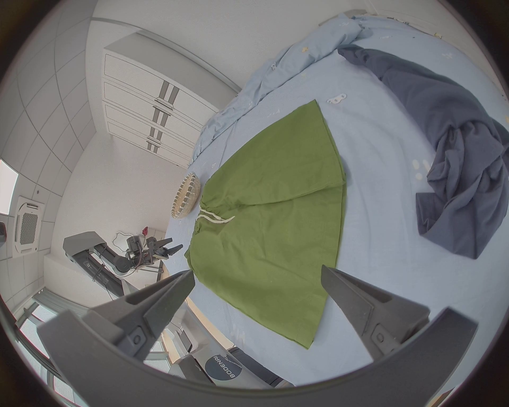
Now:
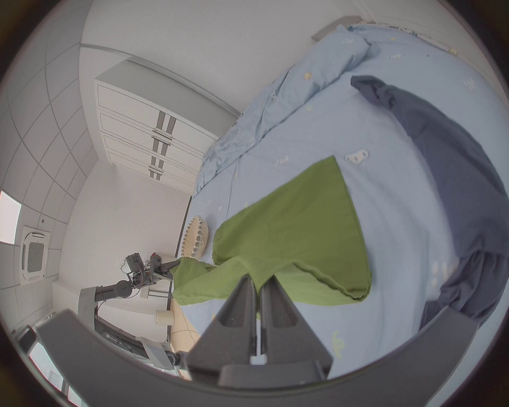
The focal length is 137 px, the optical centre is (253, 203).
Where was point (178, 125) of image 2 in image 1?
[180, 95]
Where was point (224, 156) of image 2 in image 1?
[223, 121]
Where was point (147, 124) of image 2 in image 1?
[149, 94]
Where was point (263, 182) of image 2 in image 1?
[255, 133]
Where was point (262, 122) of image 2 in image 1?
[260, 88]
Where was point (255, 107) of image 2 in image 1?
[256, 77]
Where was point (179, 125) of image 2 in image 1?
[181, 96]
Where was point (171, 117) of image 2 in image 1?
[174, 87]
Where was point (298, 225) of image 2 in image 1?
[281, 152]
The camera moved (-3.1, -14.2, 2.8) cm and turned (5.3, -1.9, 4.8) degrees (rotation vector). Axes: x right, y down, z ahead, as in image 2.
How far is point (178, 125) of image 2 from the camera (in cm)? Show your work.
In image 1: (180, 95)
Lens distortion: too large to triangulate
Estimated depth ≈ 114.8 cm
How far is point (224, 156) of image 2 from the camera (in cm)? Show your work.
In image 1: (223, 121)
Lens distortion: too large to triangulate
Estimated depth ≈ 82.8 cm
